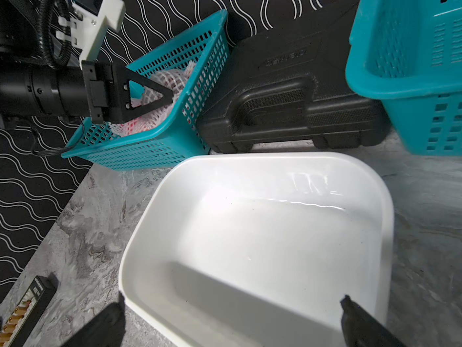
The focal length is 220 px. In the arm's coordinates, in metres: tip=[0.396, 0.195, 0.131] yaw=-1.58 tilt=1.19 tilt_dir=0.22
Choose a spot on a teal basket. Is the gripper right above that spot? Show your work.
Teal basket: pixel (457, 60)
Going straight down, the gripper lands at: (307, 344)
Gap right in the picture ≈ 0.200 m
Gap up in the picture ≈ 0.219 m
Picture right, in the arm's axes = (cos(yaw), sin(yaw)) = (cos(-1.58), sin(-1.58)) = (-0.009, -1.000)
Picture up, in the arm's axes = (-sin(yaw), cos(yaw)) = (1.000, -0.009)
Move = gap right · picture right + gap up · picture up = 0.200 · (-0.009, -1.000) + 0.219 · (1.000, -0.009) = (0.217, -0.202) m
Target = tip + move = (0.396, 0.195) + (0.217, -0.202) = (0.613, -0.007) m
Length of the move = √(0.217² + (-0.202)²) = 0.296 m
Lined up (within 0.02 m)? 0.296 ≥ 0.02, so no
